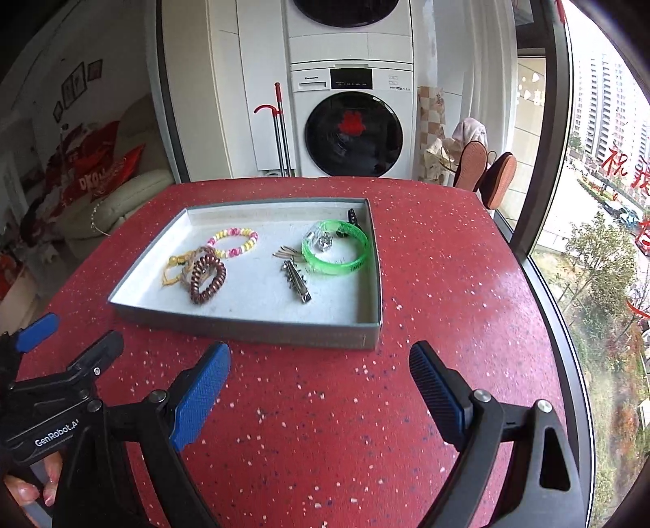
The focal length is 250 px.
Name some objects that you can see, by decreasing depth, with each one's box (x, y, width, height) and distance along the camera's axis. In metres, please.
1. white washing machine: [292, 63, 122, 116]; 1.035 m
2. red slipper: [479, 152, 38, 57]; 0.700 m
3. red slipper: [454, 141, 33, 51]; 0.680 m
4. pink yellow bead bracelet: [206, 227, 52, 32]; 0.319 m
5. brown coiled hair tie: [190, 253, 36, 52]; 0.272 m
6. green bracelet: [302, 220, 68, 55]; 0.258 m
7. metal hair clip: [282, 260, 29, 43]; 0.247 m
8. shallow white tray: [108, 198, 273, 150]; 0.241 m

